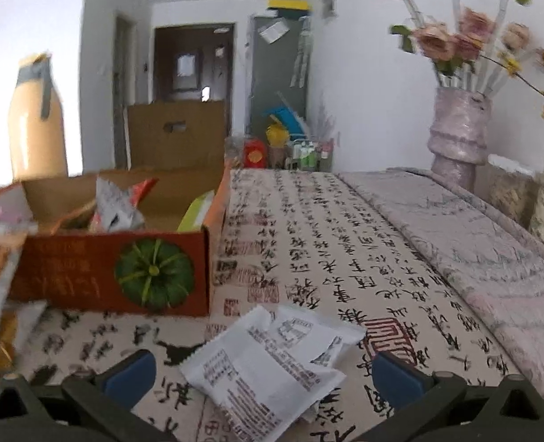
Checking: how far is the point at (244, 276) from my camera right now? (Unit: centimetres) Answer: 29.1 cm
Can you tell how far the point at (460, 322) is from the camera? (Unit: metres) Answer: 0.235 m
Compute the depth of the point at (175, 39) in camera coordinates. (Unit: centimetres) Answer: 416.8 cm
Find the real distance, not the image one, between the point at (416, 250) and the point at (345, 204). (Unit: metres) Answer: 0.173 m
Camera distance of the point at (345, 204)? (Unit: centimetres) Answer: 52.3 cm
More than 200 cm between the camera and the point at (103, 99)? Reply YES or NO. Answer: YES
